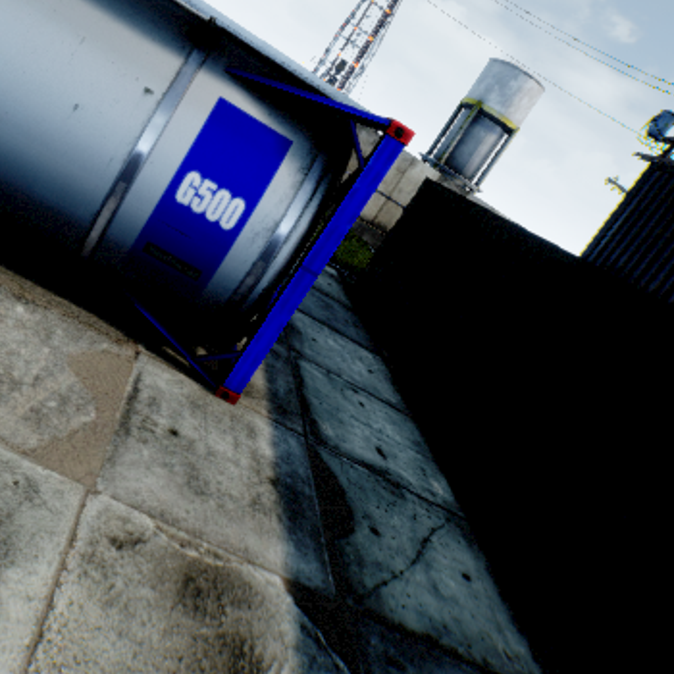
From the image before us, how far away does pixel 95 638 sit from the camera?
313cm

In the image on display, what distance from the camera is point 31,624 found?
117 inches

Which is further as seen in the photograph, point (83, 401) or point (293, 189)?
point (293, 189)

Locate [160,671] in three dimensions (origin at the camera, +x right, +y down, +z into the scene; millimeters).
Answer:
(-890, 1615, 3234)

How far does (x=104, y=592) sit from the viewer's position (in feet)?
11.1

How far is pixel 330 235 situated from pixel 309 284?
1.60 feet

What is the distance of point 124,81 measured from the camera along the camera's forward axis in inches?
185

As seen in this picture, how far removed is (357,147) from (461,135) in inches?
1482

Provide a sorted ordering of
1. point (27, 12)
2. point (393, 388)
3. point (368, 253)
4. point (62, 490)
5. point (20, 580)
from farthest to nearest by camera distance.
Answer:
point (368, 253) → point (393, 388) → point (27, 12) → point (62, 490) → point (20, 580)

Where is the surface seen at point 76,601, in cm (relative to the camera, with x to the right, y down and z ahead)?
(-133, 131, 321)

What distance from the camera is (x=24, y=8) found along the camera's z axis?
4.36 m

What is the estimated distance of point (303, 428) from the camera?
6507 millimetres

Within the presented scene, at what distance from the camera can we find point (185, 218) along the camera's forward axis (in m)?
5.20

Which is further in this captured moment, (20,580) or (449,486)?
(449,486)

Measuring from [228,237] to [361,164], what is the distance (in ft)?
4.37

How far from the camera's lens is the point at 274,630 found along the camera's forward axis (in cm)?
396

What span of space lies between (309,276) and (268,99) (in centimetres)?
163

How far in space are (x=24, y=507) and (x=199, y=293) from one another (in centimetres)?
262

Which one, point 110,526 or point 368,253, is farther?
point 368,253

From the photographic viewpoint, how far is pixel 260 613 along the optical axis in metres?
4.00

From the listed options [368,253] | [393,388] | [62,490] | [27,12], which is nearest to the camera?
[62,490]

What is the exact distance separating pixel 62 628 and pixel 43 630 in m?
0.10

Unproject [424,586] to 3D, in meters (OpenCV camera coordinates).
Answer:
(0.67, 1.96, 5.47)
